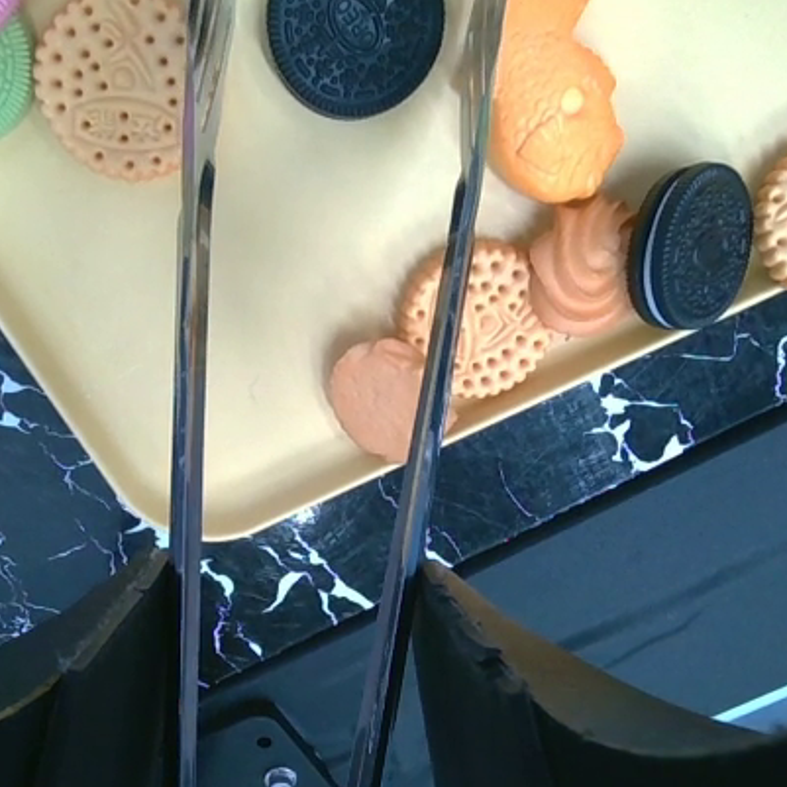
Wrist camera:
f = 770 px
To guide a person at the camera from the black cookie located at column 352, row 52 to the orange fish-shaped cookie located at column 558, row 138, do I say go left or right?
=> right
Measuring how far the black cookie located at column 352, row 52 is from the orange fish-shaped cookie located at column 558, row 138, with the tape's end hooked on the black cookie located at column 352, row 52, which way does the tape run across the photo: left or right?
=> right
